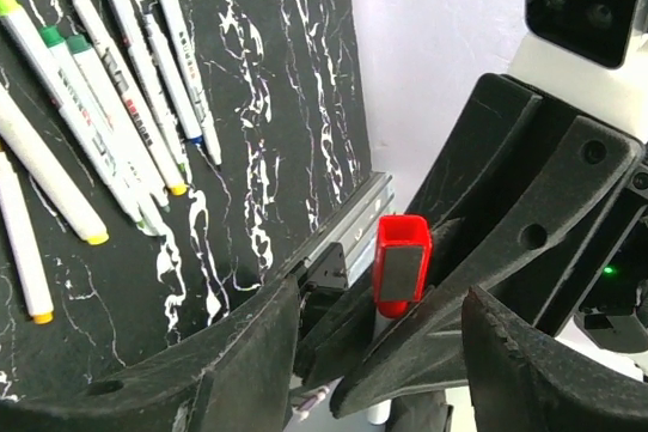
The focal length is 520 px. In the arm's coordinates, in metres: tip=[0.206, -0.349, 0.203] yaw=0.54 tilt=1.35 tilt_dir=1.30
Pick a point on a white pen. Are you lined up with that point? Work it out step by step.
White pen: pixel (103, 41)
Spot straight below the gripper: (377, 296)
Offset right in the picture: about 0.086 m, ignoring height (the point only appears left of the landing spot because of the viewpoint)
Offset up in the picture: about 0.102 m
Picture right, in the arm's axes = (cos(yaw), sin(yaw)) = (cos(0.54), sin(0.54)) = (0.858, 0.514)
Picture up, in the arm's axes = (-sin(yaw), cos(yaw)) = (-0.514, 0.858)
Move = offset right * picture right + offset up * picture up = 0.086 * (0.858, 0.514) + 0.102 * (-0.514, 0.858) = (0.021, 0.132) m
New position = tip + move = (0.206, -0.349) + (0.021, 0.132) = (0.227, -0.217) m
Length of the move = sqrt(0.021^2 + 0.132^2) = 0.134 m
Lined up (within 0.02 m)? 0.134 >= 0.02, so no
